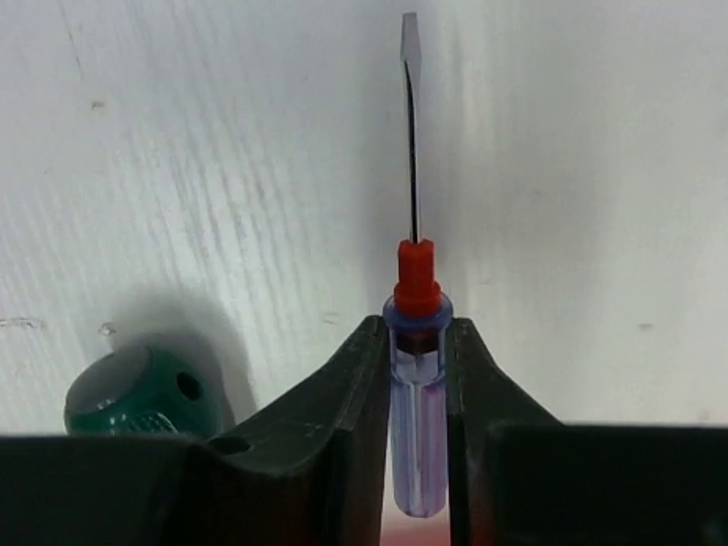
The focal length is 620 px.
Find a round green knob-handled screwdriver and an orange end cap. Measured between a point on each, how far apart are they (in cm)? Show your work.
Round green knob-handled screwdriver: at (138, 389), depth ≈ 14.7 cm
Orange end cap: at (416, 289), depth ≈ 13.7 cm
Difference in the image plane ≈ 7.2 cm
Depth difference = 14.7 − 13.7 = 1.0 cm
Straight-line distance = √(difference in the image plane² + depth difference²) = √(7.2² + 1.0²) = 7.3 cm
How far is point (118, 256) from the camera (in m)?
0.157
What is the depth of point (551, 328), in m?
0.180
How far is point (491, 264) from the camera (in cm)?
16.9
